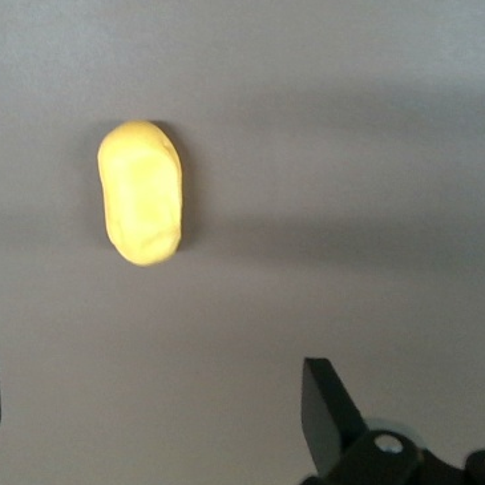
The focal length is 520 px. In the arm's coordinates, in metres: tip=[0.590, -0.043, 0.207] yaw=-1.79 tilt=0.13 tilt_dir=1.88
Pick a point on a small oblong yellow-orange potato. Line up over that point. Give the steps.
Small oblong yellow-orange potato: pixel (136, 157)
Spot straight below the gripper: (201, 238)
Gap right in the picture ≈ -0.035 m
Gap up in the picture ≈ 0.063 m
Picture right, in the arm's axes = (cos(yaw), sin(yaw)) = (cos(-1.79), sin(-1.79)) = (-0.217, -0.976)
Picture up, in the arm's axes = (-sin(yaw), cos(yaw)) = (0.976, -0.217)
Move = gap right × picture right + gap up × picture up = -0.035 × (-0.217, -0.976) + 0.063 × (0.976, -0.217) = (0.069, 0.020) m
Target = tip + move = (0.590, -0.043) + (0.069, 0.020) = (0.659, -0.023) m
Distance to move = √(0.069² + 0.020²) = 0.072 m
Lined up before the move (within 0.02 m)? 0.072 ≥ 0.02, so no
